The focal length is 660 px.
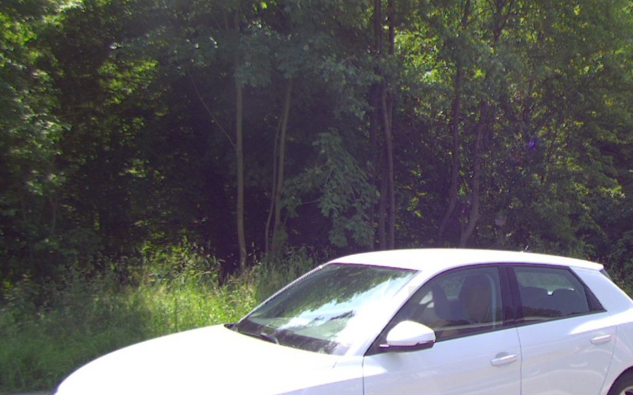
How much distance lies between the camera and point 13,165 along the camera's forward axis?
13.3 m

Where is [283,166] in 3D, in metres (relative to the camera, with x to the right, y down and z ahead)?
(-0.63, -0.63, 14.45)

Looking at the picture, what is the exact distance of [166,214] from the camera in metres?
16.2

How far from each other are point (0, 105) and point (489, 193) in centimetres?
1344

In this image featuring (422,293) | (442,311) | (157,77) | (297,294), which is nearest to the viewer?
(422,293)

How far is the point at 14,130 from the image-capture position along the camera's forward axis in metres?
13.1

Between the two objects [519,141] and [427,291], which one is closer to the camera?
[427,291]

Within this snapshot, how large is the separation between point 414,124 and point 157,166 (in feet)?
27.4

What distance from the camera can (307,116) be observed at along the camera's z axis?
55.7 feet

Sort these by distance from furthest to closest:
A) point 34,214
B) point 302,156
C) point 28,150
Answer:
point 302,156, point 34,214, point 28,150

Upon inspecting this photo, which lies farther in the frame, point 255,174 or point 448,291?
point 255,174

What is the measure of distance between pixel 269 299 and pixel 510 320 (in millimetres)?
1782

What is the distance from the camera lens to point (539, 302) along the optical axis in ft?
15.1

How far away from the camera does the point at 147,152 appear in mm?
16281

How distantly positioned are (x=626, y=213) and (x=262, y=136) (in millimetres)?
16606

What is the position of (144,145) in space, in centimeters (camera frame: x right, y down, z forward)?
(-373, -111, 1581)

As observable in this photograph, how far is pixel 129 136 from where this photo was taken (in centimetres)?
1790

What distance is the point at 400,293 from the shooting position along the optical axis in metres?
3.41

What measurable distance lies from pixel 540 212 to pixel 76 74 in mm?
11858

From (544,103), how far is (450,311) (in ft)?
65.1

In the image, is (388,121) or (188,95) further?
(188,95)

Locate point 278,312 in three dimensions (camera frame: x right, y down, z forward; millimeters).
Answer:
(-238, 749, 4533)

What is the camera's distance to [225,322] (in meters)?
4.39
